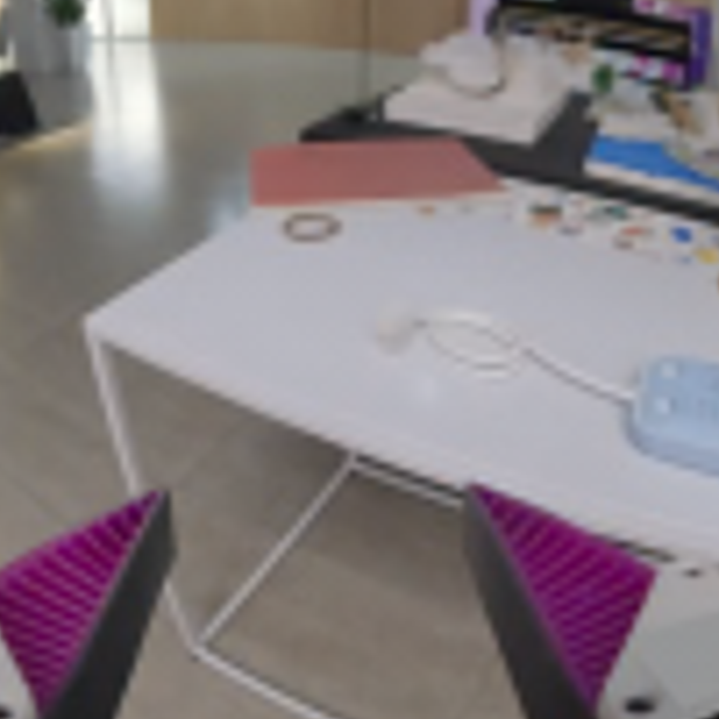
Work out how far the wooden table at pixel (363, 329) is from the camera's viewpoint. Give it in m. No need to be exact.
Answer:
I'd need a view that shows the wooden table, and this one doesn't.
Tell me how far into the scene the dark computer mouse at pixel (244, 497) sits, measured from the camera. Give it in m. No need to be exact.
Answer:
I can't answer that: there isn't a dark computer mouse in the photo.
